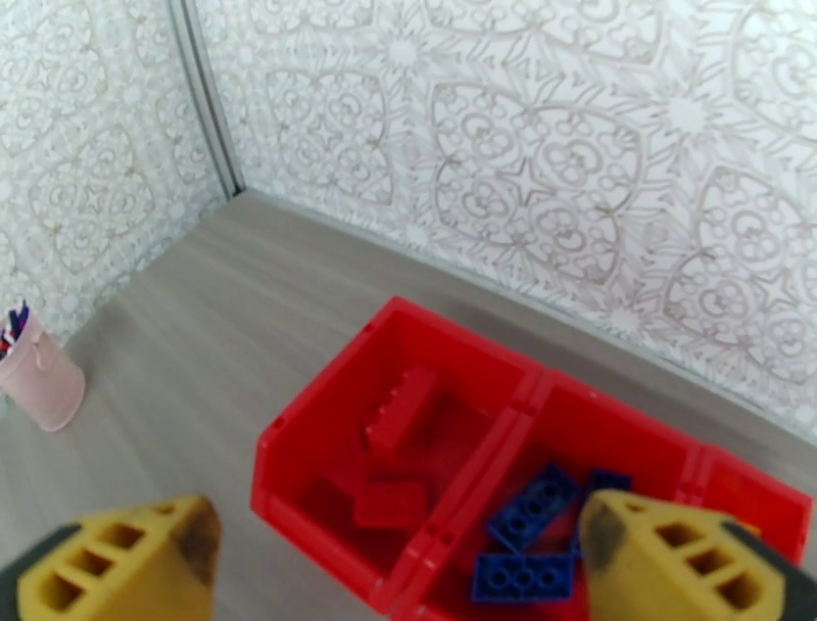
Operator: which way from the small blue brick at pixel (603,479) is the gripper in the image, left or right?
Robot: left
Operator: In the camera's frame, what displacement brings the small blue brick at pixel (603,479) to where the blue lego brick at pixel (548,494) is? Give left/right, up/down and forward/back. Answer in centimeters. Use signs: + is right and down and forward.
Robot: [-4.0, 0.8, 0.3]
